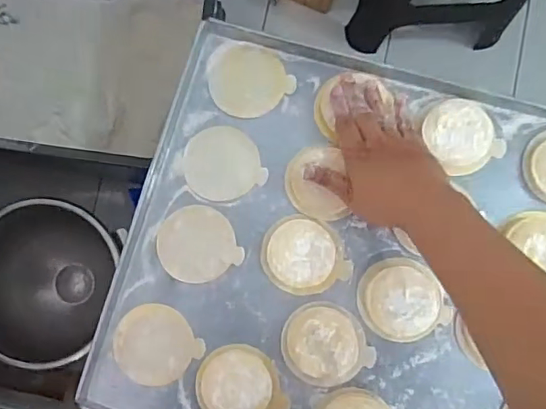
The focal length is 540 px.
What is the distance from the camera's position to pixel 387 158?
19.65 inches

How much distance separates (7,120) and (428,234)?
1165 millimetres

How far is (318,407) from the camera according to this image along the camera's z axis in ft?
1.694

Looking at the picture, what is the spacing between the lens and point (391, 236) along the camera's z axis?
1.813ft

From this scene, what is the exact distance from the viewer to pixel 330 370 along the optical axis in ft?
1.676

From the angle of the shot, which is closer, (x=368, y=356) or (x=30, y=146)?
(x=368, y=356)

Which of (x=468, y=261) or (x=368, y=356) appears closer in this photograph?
(x=468, y=261)

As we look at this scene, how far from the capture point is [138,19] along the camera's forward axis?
4.066ft

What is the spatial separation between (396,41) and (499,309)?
1085mm

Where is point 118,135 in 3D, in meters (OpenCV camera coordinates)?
(-0.360, -0.159, 1.201)

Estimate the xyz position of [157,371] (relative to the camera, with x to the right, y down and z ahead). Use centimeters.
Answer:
(-11.3, 16.1, 50.3)

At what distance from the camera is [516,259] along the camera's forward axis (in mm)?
426

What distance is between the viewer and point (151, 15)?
4.066 feet

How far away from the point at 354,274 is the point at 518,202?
17.2 centimetres

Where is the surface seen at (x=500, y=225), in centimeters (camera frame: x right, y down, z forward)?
(20.8, 2.1, 55.9)

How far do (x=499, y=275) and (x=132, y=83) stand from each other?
1.003 metres

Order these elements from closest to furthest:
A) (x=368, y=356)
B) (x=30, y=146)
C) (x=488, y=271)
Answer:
1. (x=488, y=271)
2. (x=368, y=356)
3. (x=30, y=146)

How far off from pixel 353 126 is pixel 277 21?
94.9 centimetres

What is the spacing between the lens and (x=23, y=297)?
110.9 cm

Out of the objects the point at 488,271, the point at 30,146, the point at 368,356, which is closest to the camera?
the point at 488,271

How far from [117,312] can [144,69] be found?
85.1 centimetres

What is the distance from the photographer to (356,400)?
513 millimetres
